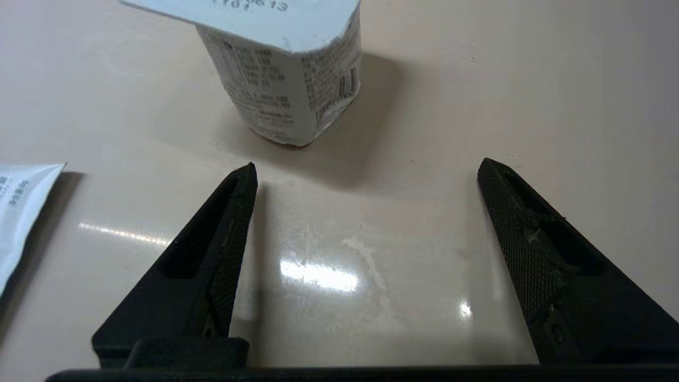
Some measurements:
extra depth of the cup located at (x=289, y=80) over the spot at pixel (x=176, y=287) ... 1.2 in
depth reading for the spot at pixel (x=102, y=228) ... 5.3 in
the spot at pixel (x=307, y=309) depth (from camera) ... 4.6 in
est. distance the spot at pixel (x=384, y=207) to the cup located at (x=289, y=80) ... 2.2 in
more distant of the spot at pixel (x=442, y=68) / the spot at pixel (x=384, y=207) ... the spot at pixel (x=442, y=68)
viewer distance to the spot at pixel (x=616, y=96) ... 5.5 in
